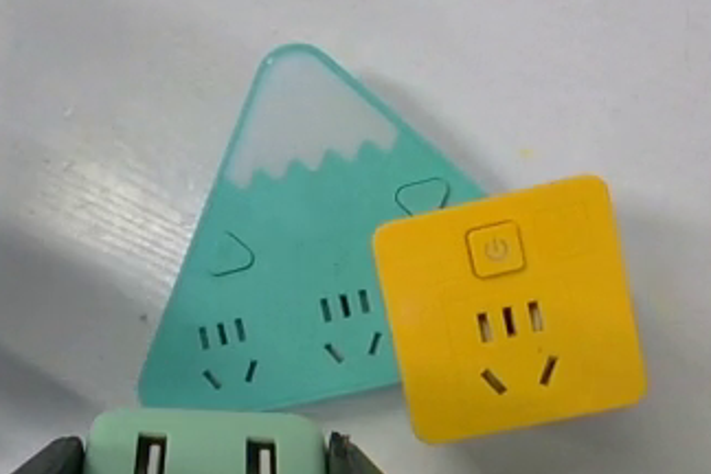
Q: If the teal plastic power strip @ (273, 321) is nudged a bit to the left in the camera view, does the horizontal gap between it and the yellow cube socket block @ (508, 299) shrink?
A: no
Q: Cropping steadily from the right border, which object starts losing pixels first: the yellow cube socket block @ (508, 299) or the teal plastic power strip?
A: the yellow cube socket block
